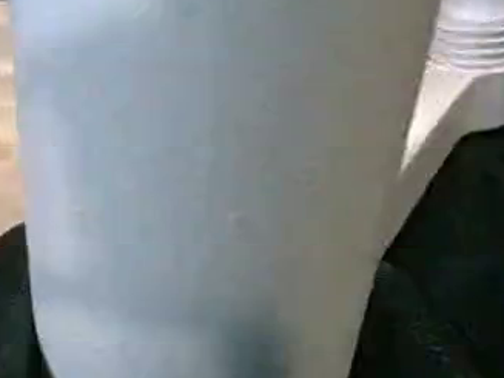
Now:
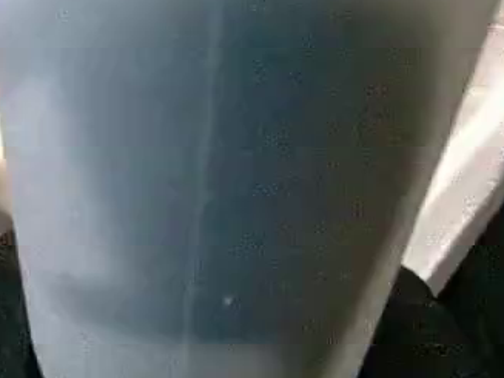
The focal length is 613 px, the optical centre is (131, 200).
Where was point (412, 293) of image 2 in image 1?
on the gripper
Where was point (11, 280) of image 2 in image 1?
on the gripper
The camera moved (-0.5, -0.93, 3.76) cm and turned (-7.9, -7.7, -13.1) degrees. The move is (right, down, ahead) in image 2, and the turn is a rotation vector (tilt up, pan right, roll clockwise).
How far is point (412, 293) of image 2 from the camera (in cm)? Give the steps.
Match in image 1: it moves with the camera, so can't triangulate
Estimated depth ≈ 7.9 cm
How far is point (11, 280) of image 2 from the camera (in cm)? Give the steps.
Match in image 1: it moves with the camera, so can't triangulate
Estimated depth ≈ 8.1 cm
